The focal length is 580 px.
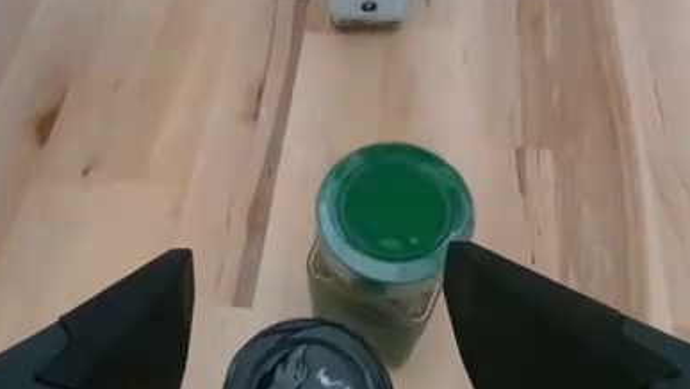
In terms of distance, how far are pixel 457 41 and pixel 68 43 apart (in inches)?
9.12

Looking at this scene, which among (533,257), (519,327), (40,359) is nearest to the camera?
(40,359)

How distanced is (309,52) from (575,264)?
6.92 inches

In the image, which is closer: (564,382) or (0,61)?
(564,382)

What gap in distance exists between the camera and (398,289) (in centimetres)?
16.2

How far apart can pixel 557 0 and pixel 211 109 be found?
20.9 cm

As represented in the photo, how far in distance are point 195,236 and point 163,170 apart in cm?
4.3

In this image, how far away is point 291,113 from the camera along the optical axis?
31.1 centimetres

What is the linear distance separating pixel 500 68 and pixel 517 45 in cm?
2.0

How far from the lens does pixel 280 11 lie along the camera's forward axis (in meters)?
0.344

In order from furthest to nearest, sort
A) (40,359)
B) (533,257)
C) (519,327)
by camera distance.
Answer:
(533,257), (519,327), (40,359)

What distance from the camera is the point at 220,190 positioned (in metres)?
0.289

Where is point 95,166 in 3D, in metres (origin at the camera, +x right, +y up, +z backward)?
(-0.134, 0.015, -0.294)

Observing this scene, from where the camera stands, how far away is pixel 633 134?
306 millimetres

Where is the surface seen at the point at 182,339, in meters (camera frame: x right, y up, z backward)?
(-0.028, -0.025, -0.096)

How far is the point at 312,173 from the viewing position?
29.4 centimetres

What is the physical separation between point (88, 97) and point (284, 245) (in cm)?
14.8

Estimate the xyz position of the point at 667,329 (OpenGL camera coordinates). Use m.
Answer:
(0.134, -0.056, -0.262)

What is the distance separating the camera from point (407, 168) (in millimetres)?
174

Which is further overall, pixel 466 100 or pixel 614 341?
pixel 466 100

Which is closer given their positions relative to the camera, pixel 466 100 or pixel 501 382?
pixel 501 382

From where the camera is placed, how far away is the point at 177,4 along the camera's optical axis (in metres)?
0.348

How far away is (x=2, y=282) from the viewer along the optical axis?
0.867ft
